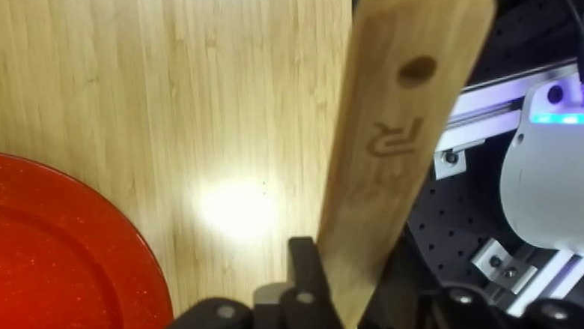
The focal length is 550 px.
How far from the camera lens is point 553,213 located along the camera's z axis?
483 mm

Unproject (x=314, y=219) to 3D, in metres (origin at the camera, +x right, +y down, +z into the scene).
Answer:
(0.017, 0.043, 0.427)

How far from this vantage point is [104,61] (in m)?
0.362

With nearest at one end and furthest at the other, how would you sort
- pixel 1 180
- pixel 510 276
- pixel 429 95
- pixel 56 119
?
1. pixel 429 95
2. pixel 1 180
3. pixel 56 119
4. pixel 510 276

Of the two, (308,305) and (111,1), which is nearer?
(308,305)

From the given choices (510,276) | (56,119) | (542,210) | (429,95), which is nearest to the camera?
(429,95)

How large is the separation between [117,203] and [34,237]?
5.8 centimetres

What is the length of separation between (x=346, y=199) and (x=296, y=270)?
0.023 metres

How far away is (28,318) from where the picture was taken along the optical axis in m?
0.356

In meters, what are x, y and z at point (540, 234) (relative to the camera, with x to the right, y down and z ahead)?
(0.226, 0.065, 0.516)

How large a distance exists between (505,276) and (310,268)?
0.492 meters

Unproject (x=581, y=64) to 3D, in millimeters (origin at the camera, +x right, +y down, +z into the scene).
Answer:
(243, -83, 490)

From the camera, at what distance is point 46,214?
1.121 ft

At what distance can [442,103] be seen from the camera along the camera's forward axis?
0.383 feet

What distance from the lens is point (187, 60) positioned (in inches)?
15.00

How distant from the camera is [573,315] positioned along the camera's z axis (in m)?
0.121

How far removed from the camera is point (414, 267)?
5.93 inches

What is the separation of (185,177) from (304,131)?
0.095m

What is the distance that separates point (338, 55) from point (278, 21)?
52 millimetres

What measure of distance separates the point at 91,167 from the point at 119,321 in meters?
0.110

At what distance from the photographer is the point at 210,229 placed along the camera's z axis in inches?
15.74

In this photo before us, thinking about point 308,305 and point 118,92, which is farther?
point 118,92

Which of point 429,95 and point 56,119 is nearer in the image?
point 429,95
